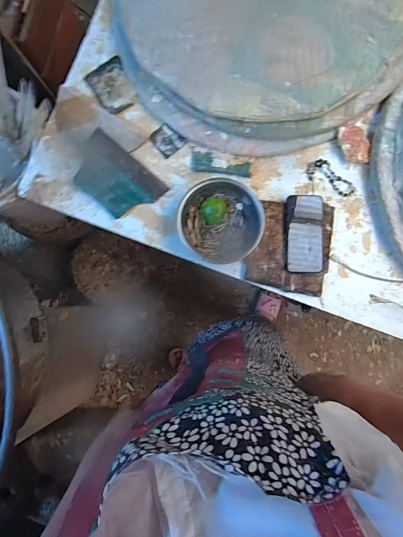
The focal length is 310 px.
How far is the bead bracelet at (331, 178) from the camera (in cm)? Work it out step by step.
Edges: (307, 165), (355, 189)
Real span across the line of sight: about 11.6 cm
Span in pixels = sqrt((355 - 307)^2 + (189 - 165)^2) = 54 px
Depth = focal length * real span / span in pixels = 310 * 11.6 / 54 = 66.6 cm
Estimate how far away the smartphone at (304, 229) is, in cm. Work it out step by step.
Edges: (304, 195), (304, 273)
Real span across the line of sight: about 16.2 cm
Span in pixels = 273 - 195 = 78 px
Depth = focal length * real span / span in pixels = 310 * 16.2 / 78 = 64.4 cm
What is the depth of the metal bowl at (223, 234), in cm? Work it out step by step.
Edges: (177, 220), (265, 220)
Real span across the line of sight: about 18.0 cm
Span in pixels = 265 - 177 = 88 px
Depth = focal length * real span / span in pixels = 310 * 18.0 / 88 = 63.4 cm
